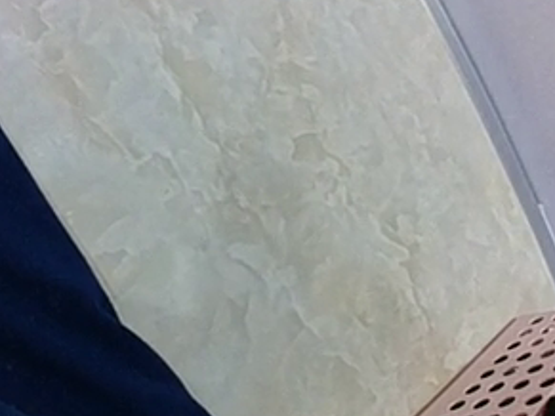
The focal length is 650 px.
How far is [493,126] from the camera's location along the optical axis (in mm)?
414

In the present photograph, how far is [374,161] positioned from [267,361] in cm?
12.1

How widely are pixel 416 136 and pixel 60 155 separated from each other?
0.201 m

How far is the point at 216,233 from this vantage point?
27.0 cm

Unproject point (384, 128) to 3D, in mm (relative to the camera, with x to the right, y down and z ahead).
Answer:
(57, -42, 343)

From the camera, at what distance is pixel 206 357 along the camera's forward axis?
256 mm

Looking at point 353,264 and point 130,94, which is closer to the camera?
point 130,94

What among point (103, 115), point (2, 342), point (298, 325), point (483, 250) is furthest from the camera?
point (483, 250)

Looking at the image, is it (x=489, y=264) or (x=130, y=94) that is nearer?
(x=130, y=94)

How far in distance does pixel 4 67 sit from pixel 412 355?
236 millimetres

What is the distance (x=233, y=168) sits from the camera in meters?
0.281

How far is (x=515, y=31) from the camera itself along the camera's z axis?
0.394m

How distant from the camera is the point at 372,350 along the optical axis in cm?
30.8

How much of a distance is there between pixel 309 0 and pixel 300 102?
61 mm

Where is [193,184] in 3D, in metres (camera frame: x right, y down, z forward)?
(-0.035, -0.010, 0.268)

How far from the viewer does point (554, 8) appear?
368 mm

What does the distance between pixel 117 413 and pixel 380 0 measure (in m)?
0.268

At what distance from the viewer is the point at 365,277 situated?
1.031 feet

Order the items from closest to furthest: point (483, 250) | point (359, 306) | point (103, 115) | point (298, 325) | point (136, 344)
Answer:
point (136, 344), point (103, 115), point (298, 325), point (359, 306), point (483, 250)

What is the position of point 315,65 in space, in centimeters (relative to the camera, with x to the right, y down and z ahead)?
(1.9, -7.2, 32.3)

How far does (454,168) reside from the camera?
1.221ft

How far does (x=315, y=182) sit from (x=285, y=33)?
76 mm

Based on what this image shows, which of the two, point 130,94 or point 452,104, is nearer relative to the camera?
point 130,94
